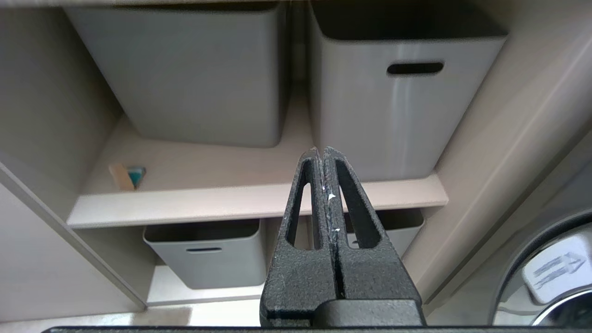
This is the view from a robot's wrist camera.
Query: Checking: how far is the spot at (386, 55) from my camera right now?
Result: 0.369 meters
Query: Tell me the distance from the camera to the spot at (531, 60).
Result: 0.353 meters
Query: is the spot at (285, 149) more distant from the lens than the spot at (440, 121)
Yes or no?
Result: yes
Query: I need to know which is nearer the camera, the spot at (582, 176) or the spot at (414, 176).
Result: the spot at (582, 176)
Query: Let me check the distance from the spot at (386, 55) to the spot at (414, 176).
Result: 0.293 meters
Query: What is the distance between the camera and the spot at (465, 115)?
Result: 0.481 meters
